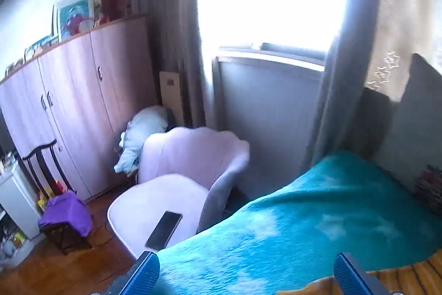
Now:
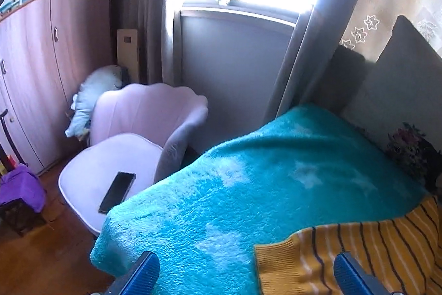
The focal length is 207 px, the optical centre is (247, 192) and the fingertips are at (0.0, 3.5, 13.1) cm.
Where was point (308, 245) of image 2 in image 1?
[325, 292]
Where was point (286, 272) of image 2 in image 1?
out of view
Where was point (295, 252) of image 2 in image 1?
out of view
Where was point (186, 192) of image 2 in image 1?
[224, 243]
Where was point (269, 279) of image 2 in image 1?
out of view
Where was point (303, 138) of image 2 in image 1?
[331, 191]
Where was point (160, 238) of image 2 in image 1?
[199, 280]
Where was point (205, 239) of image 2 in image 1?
[237, 284]
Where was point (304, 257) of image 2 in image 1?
out of view
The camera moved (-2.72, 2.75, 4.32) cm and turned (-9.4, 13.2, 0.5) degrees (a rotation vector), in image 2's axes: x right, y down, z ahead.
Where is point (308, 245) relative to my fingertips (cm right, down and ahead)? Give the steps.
Same point in image 1: (325, 292)
Lens distortion: too large to triangulate
Estimated depth ≈ 23.0 cm
Right of the camera ≈ 7.2 cm
Down from the camera ≈ 6.2 cm
From the fingertips = (right, down, depth) − fingertips = (7.2, 6.2, 23.0) − (0.0, 3.5, 13.1) = (7.2, 2.7, 9.9) cm
Between the fingers? no
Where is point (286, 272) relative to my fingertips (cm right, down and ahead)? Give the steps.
Same point in image 1: out of view, so can't triangulate
Estimated depth ≈ 20.6 cm
Right of the camera ≈ 4.2 cm
Down from the camera ≈ 8.6 cm
From the fingertips = (right, down, depth) − fingertips = (4.2, 8.6, 20.6) − (0.0, 3.5, 13.1) = (4.2, 5.1, 7.5) cm
Between the fingers? no
